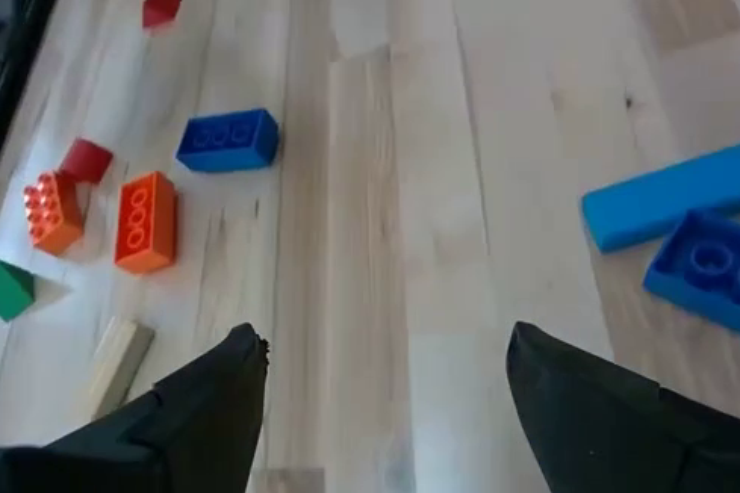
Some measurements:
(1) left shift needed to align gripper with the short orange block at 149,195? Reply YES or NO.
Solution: YES.
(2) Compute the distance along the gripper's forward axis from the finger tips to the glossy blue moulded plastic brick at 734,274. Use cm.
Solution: 7.1 cm.
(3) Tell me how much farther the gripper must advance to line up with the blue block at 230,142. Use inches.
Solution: 9.1 in.
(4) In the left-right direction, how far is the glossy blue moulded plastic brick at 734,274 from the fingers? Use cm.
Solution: 13.5 cm right.
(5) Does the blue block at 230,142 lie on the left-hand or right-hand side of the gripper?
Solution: Left.
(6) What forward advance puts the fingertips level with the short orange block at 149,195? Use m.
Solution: 0.231 m.
